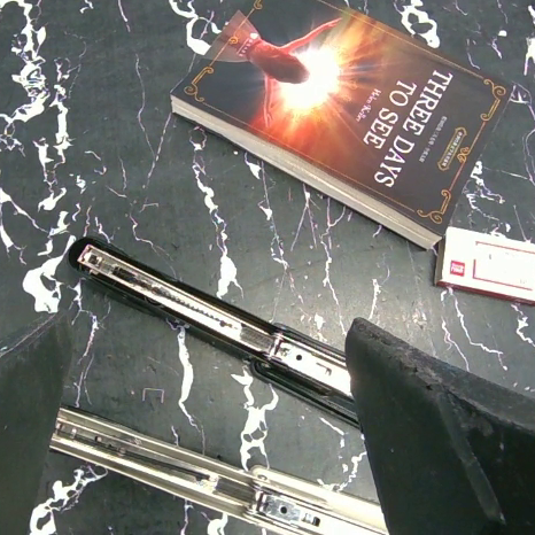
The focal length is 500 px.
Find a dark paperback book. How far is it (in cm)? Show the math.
Position in the image: (365, 113)
Opposite edges: (216, 40), (471, 168)
Span in the image = sqrt((471 - 216)^2 + (168 - 40)^2) = 285 px
Real span: about 20.6 cm
Distance = focal length * real span / span in the image = 500 * 20.6 / 285 = 36.1 cm
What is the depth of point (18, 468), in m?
0.112
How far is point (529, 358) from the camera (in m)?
0.318
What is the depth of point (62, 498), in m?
0.304
